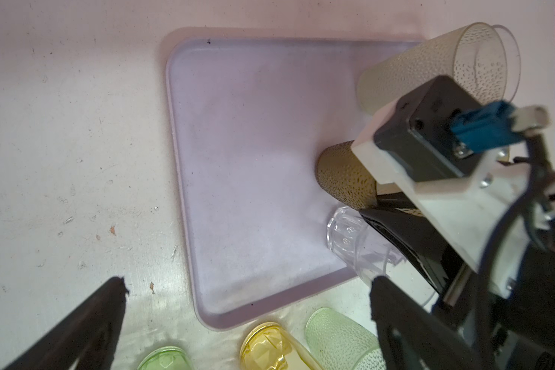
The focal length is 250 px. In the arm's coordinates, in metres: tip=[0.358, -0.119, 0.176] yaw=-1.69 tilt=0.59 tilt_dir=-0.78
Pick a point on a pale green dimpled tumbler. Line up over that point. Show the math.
Pale green dimpled tumbler: pixel (344, 347)
Going straight down, the gripper lands at: (184, 204)
Offset right in the image ≈ 0.157 m
Offset up in the image ≈ -0.143 m
Image right, in the arm's axes = (cos(yaw), sin(yaw)) = (cos(-1.69), sin(-1.69)) = (-0.119, -0.993)
Image up, in the arm's axes = (-sin(yaw), cos(yaw)) = (0.993, -0.119)
Move = offset right · image right + offset up · image up = 0.157 · (-0.119, -0.993) + (-0.143) · (0.993, -0.119) = (-0.161, -0.139) m
Target = tip + move = (0.358, -0.119) + (-0.161, -0.139) = (0.197, -0.258) m
Distance to move = √((-0.161)² + (-0.139)²) = 0.213 m
Lined up before the move (within 0.02 m)? 0.213 ≥ 0.02, so no
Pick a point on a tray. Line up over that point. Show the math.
Tray: pixel (261, 98)
Going straight down, the gripper lands at: (184, 204)
Offset right in the image ≈ 0.080 m
Offset up in the image ≈ 0.100 m
Image right, in the arm's axes = (cos(yaw), sin(yaw)) = (cos(-1.69), sin(-1.69)) = (-0.119, -0.993)
Image up, in the arm's axes = (-sin(yaw), cos(yaw)) = (0.993, -0.119)
Move = offset right · image right + offset up · image up = 0.080 · (-0.119, -0.993) + 0.100 · (0.993, -0.119) = (0.090, -0.091) m
Target = tip + move = (0.358, -0.119) + (0.090, -0.091) = (0.448, -0.210) m
Distance to move = √(0.090² + (-0.091)²) = 0.128 m
Lined up before the move (within 0.02 m)? 0.128 ≥ 0.02, so no
